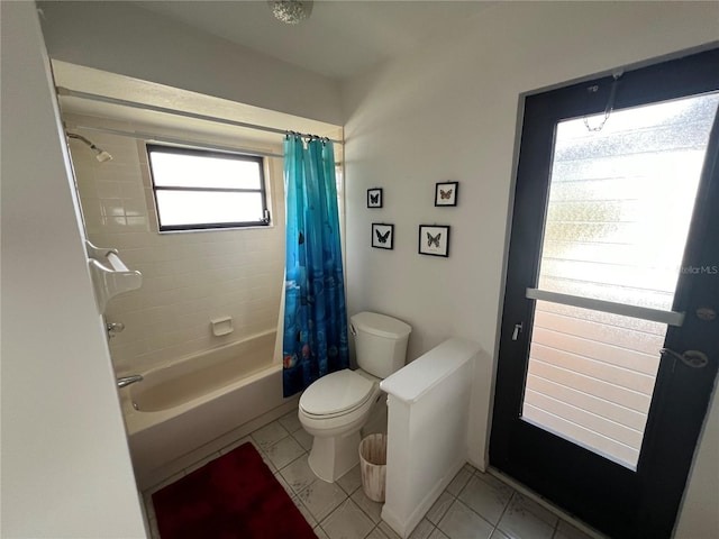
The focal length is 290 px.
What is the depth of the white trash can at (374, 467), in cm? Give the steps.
Edges: (373, 433), (373, 501)
Real size ≈ 35.8 cm
Size in the image = 501 - 433 = 68 px
Distance = focal length * real size / size in the image = 290 * 35.8 / 68 = 152.7 cm
